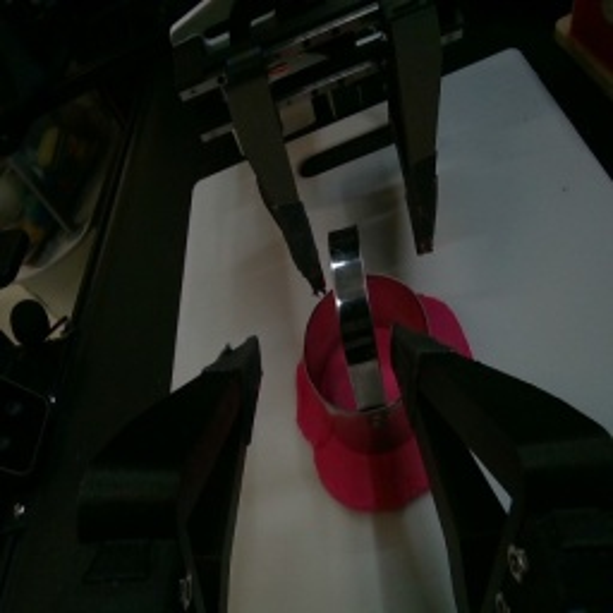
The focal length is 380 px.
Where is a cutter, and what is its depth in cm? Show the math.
Position in the image: (353, 324)
Endpoints: (341, 321), (369, 316)
Size in the image = √((369 − 341)² + (321 − 316)²) = 28 px
True size ≈ 1.0 cm
Depth = focal length × true size ÷ size in the image = 380 × 1.0 ÷ 28 = 13.6 cm
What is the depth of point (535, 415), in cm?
8.0
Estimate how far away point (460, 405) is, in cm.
9.3
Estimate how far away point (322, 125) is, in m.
0.326
